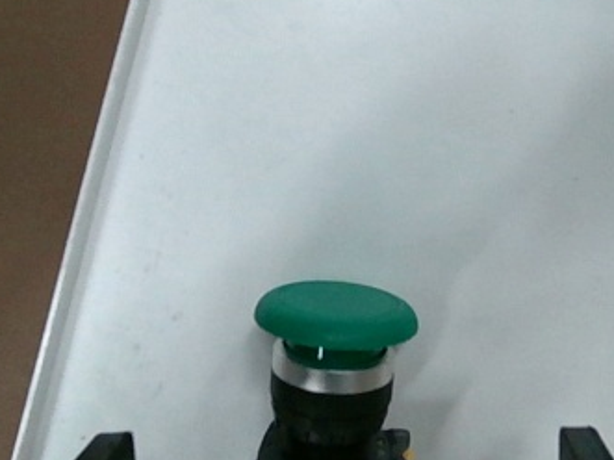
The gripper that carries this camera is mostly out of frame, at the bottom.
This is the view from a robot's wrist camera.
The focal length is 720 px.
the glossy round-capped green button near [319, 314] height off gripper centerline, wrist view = Up: 2.9 cm.
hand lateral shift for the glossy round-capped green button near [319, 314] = Left: 0.6 cm.
